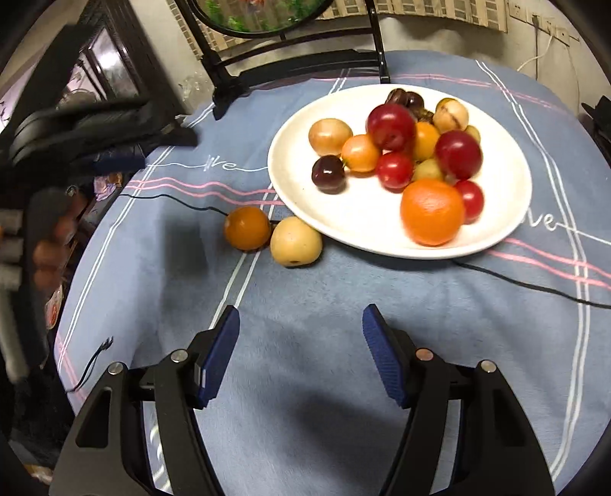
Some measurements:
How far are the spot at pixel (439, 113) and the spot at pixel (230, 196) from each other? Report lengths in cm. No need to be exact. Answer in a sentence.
The 3D distance between the spot at pixel (439, 113) and the spot at pixel (230, 196) comes to 23 centimetres.

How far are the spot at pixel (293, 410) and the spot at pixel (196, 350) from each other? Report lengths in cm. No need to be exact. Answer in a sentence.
The 3D distance between the spot at pixel (293, 410) and the spot at pixel (196, 350) comes to 9 centimetres.

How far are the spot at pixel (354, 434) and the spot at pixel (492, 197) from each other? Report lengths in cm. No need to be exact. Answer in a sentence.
The 3D distance between the spot at pixel (354, 434) and the spot at pixel (492, 197) comes to 21 centimetres.

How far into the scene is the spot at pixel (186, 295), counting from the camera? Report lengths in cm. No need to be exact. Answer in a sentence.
The z-distance from the camera to the spot at pixel (186, 295) is 20 centimetres.

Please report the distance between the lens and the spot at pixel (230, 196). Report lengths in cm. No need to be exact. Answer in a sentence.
From where the picture was taken, the spot at pixel (230, 196) is about 25 centimetres away.

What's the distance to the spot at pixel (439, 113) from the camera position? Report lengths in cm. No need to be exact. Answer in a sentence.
From where the picture was taken, the spot at pixel (439, 113) is about 17 centimetres away.

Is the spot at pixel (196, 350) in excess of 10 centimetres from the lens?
no

